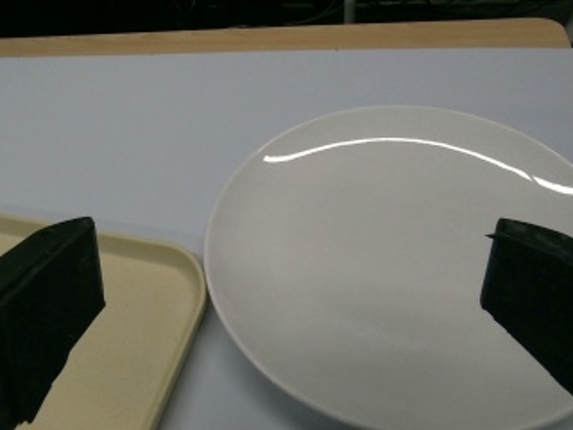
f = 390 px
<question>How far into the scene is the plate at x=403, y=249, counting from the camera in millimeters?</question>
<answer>211 mm</answer>
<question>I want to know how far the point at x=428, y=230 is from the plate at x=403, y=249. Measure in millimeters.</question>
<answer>19 mm</answer>
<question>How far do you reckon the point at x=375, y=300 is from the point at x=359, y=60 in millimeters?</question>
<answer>237 mm</answer>
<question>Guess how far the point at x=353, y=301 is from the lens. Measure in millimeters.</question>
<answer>193 mm</answer>
